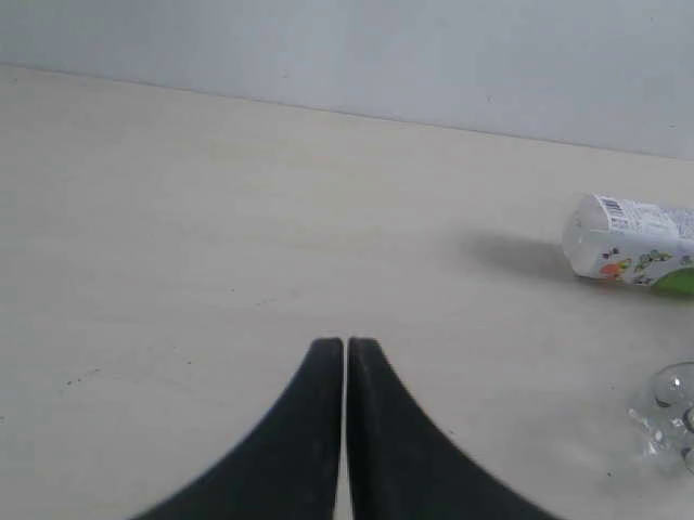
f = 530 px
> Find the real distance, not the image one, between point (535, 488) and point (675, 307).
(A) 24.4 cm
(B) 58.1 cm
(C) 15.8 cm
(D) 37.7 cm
(A) 24.4 cm
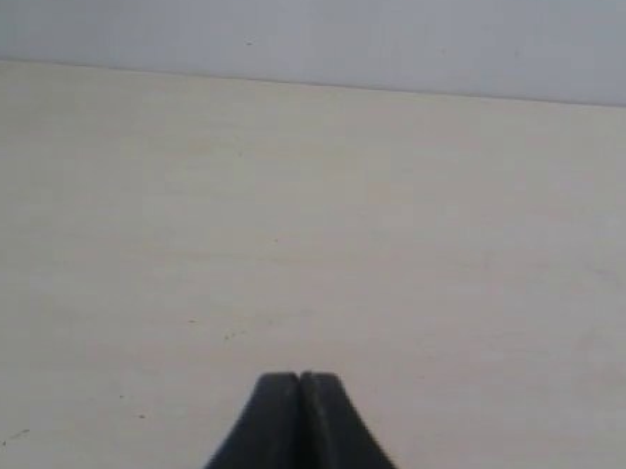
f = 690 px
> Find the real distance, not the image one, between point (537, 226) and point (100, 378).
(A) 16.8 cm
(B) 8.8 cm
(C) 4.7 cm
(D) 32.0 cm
(D) 32.0 cm
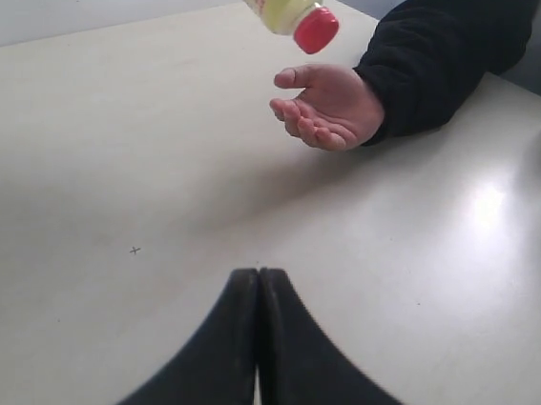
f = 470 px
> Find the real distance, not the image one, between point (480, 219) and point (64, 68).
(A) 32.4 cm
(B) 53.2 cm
(B) 53.2 cm
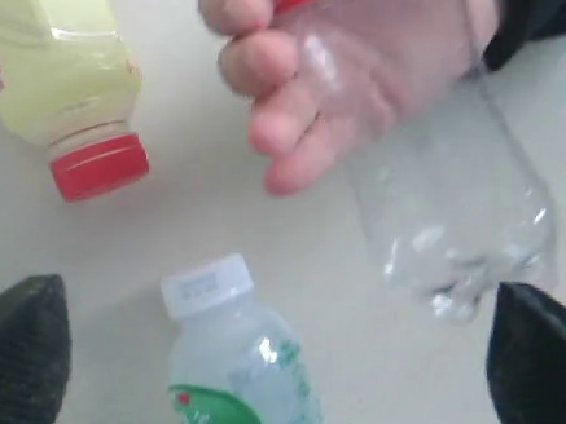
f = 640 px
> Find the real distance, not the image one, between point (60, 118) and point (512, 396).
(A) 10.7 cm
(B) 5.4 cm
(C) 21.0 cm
(C) 21.0 cm
